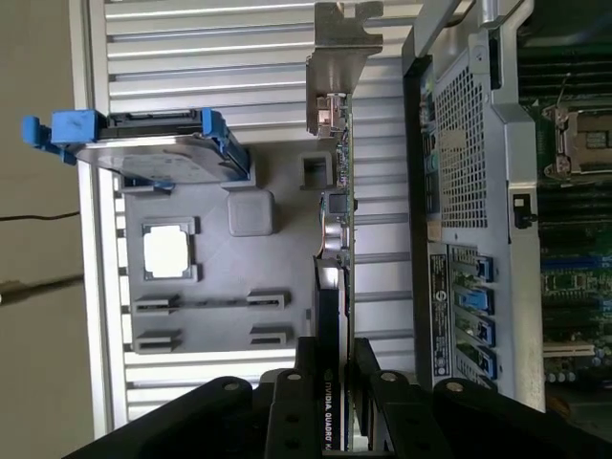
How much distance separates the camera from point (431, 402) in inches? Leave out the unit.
4.2
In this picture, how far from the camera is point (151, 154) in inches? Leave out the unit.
10.1
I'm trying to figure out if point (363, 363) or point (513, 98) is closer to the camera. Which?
point (363, 363)
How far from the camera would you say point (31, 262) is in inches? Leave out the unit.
47.6
